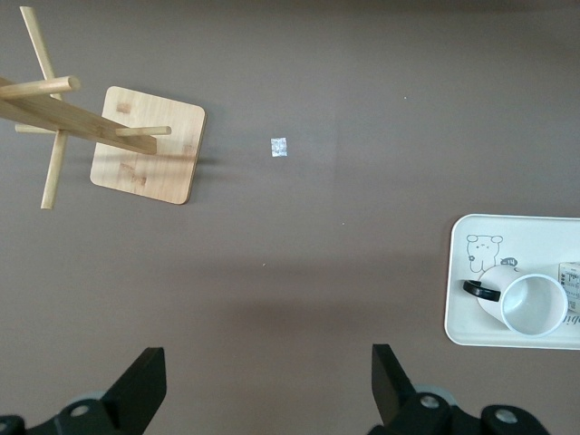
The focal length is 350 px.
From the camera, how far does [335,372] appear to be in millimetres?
593

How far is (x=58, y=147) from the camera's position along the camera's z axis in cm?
34.1

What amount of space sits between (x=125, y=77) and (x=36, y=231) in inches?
11.63

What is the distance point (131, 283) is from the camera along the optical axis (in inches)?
23.05

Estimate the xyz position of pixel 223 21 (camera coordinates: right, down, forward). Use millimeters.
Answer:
(-111, -319, 555)

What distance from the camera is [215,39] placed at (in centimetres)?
55.7

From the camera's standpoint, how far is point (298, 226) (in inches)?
22.71

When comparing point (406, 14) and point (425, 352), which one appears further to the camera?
point (425, 352)

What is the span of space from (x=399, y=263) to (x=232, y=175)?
0.310 m

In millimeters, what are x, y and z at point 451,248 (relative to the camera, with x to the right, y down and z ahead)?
(260, 45, 573)

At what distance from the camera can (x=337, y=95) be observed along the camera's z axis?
56.2 centimetres

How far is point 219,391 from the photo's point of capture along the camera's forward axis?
1.961 feet

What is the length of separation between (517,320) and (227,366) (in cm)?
47.3

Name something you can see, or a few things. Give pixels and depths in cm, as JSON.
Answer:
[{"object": "rack", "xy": [149, 144], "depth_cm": 53.5}, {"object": "small white scrap", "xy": [278, 146], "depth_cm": 56.8}]

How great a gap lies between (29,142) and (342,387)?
0.661 m

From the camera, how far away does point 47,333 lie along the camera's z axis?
1.944 ft

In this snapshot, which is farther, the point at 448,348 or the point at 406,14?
the point at 448,348
